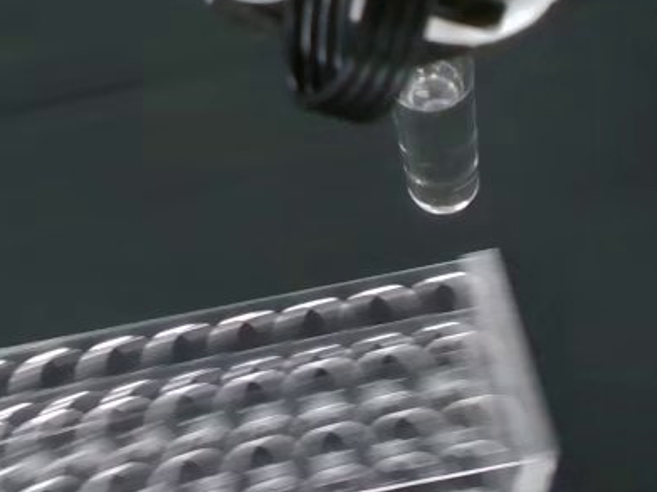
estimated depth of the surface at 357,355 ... 42 centimetres
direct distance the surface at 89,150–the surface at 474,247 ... 20 centimetres
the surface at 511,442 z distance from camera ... 35 centimetres
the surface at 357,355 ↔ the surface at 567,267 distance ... 11 centimetres
